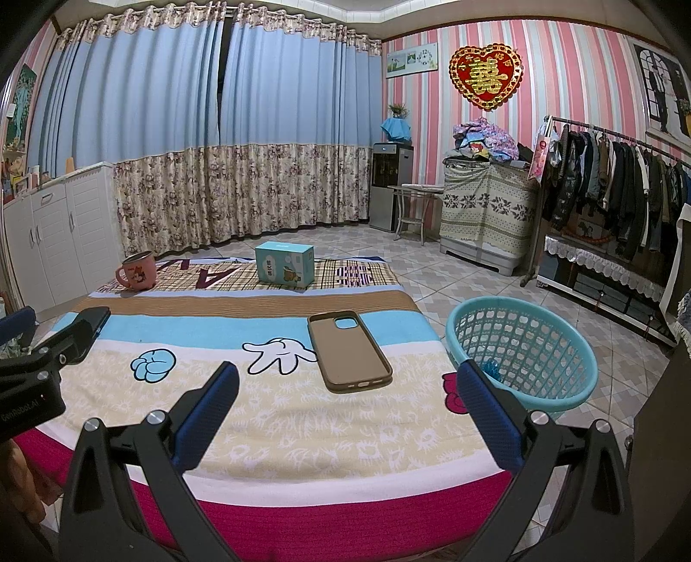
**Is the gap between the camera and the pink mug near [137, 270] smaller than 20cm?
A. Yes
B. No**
B

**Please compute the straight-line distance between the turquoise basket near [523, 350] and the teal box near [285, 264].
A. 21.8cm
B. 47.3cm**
B

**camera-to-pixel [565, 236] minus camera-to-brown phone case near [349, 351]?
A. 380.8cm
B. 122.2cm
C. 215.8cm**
B

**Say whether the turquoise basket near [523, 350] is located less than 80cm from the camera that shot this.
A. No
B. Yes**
B

